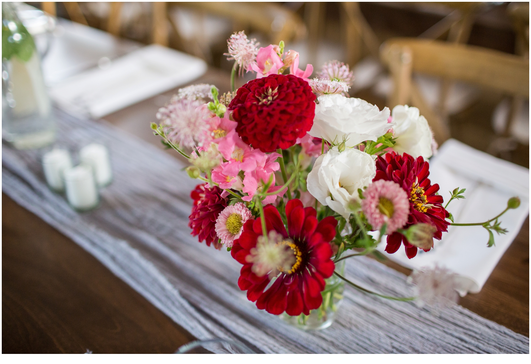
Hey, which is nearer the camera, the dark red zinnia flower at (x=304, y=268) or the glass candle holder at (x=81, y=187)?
The dark red zinnia flower.
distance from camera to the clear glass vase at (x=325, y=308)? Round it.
Approx. 58 centimetres.
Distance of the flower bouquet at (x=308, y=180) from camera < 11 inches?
No.
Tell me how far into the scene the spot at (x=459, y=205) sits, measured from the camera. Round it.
Approx. 71 centimetres.
